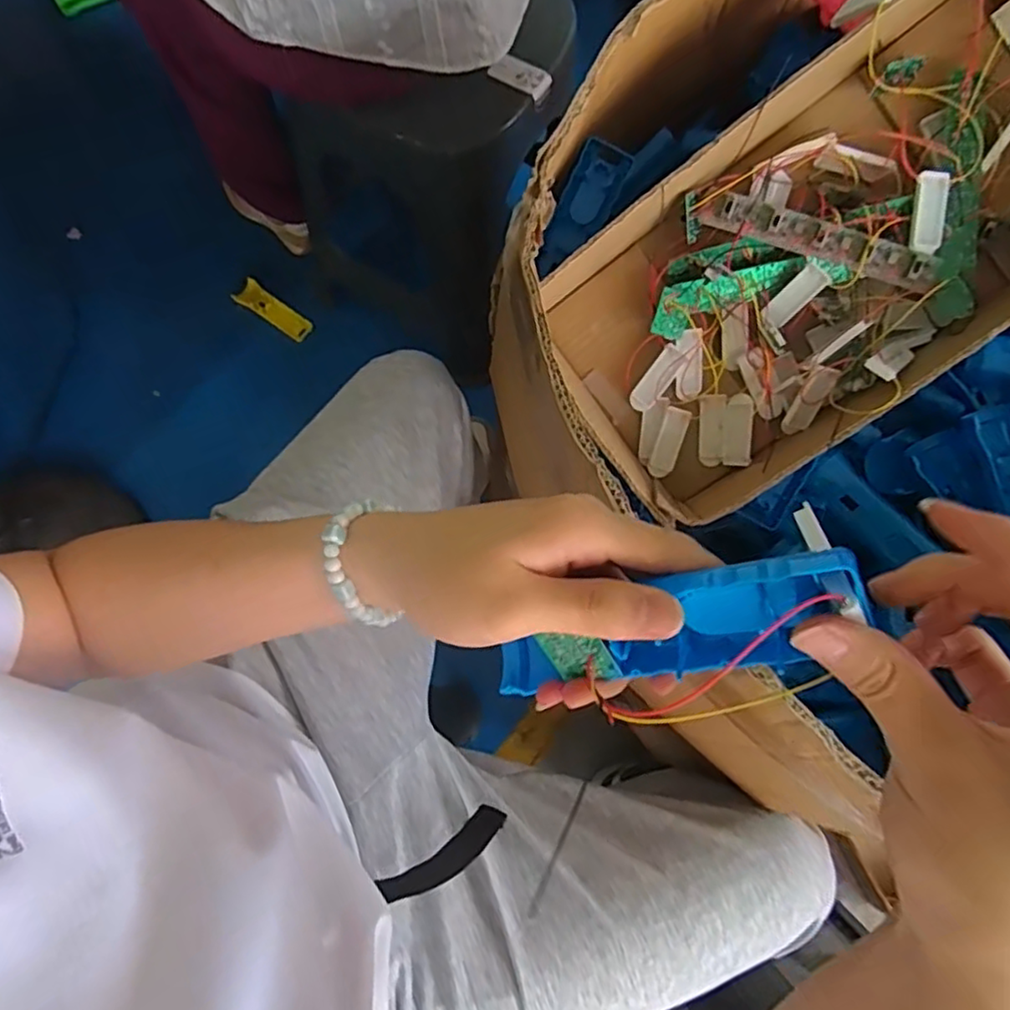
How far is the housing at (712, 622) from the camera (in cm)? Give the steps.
Opposite edges: (502, 656), (868, 597)
Real size: about 14.2 cm
Size in the image = sqrt((868 - 502)^2 + (656 - 597)^2) = 371 px
Focal length: about 650 px
Distance = focal length * real size / size in the image = 650 * 14.2 / 371 = 24.9 cm
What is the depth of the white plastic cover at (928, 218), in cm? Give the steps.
Opposite edges: (935, 170), (924, 254)
Real size: about 5.9 cm
Size in the image = sqrt((935 - 924)^2 + (254 - 170)^2) = 85 px
Distance = focal length * real size / size in the image = 650 * 5.9 / 85 = 45.1 cm
